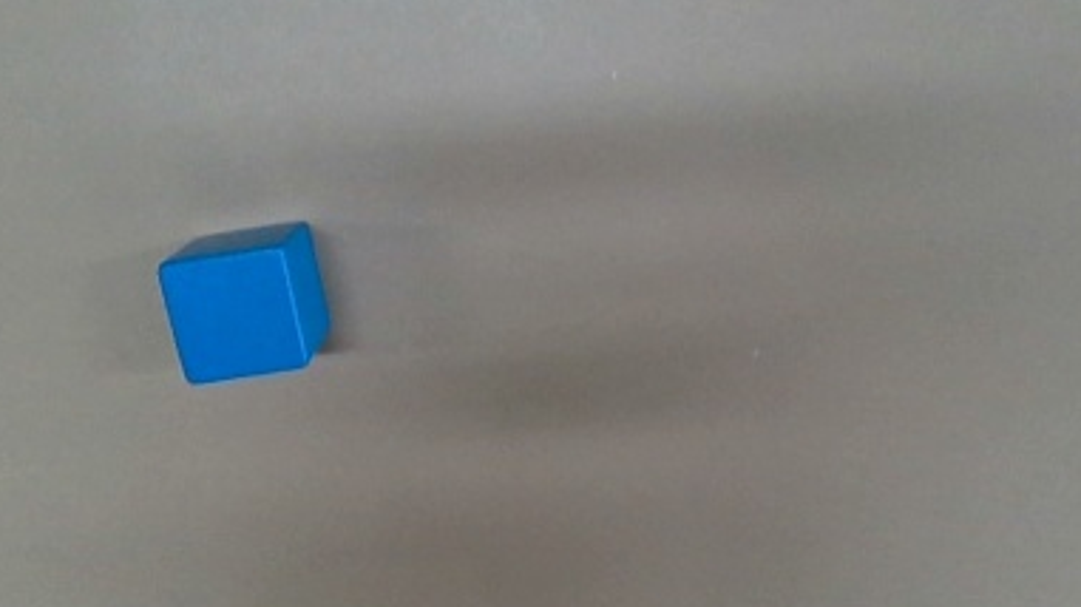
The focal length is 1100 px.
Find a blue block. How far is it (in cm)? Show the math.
Pixel: (245, 287)
Endpoints: (167, 319), (320, 288)
Apparent span = √((320 − 167)² + (319 − 288)²) = 156 px
Physical span ≈ 6.0 cm
Distance = focal length × physical span ÷ apparent span = 1100 × 6.0 ÷ 156 = 42.3 cm
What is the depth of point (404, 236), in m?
0.456
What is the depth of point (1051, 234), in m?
0.455
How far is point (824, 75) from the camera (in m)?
0.435
